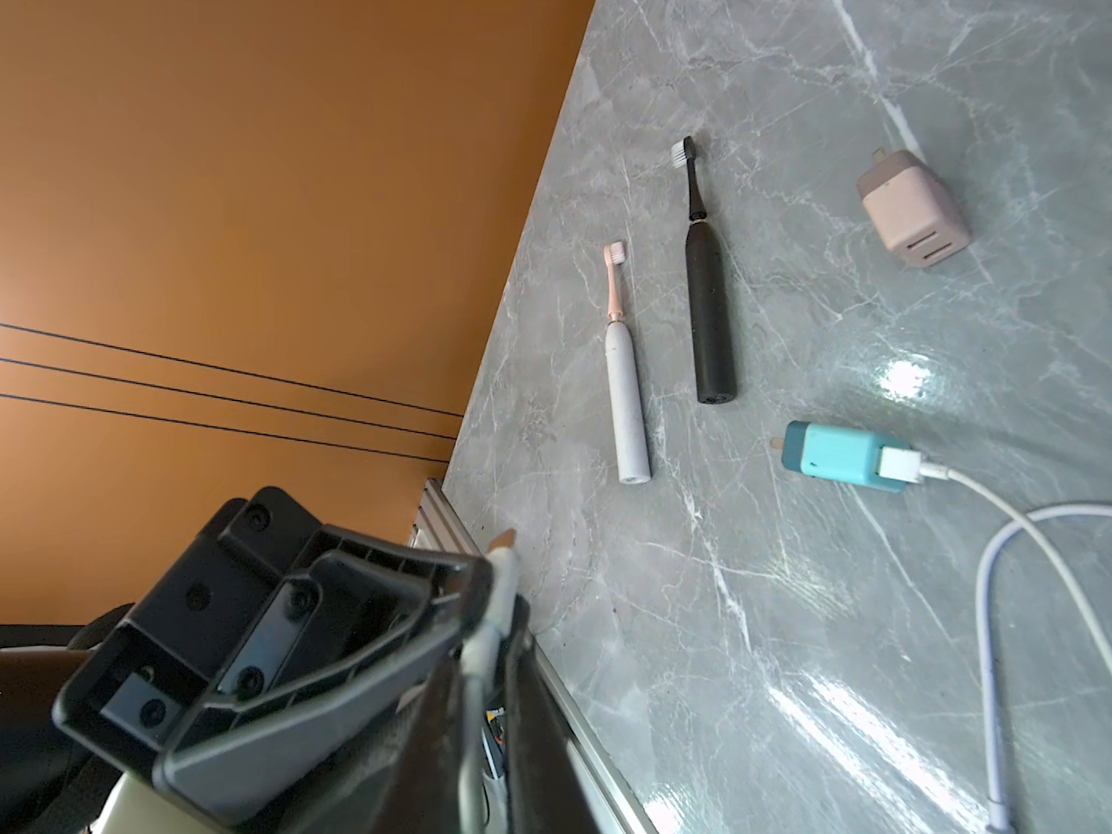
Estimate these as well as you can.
Operator: How long does the beige adapter at [913, 211] measure from end to end? [m] Return JSON.
Robot: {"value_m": 0.063}
Operator: Distance of the teal adapter at [840, 455] from the lens? [m] Return JSON.
Robot: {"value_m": 0.281}
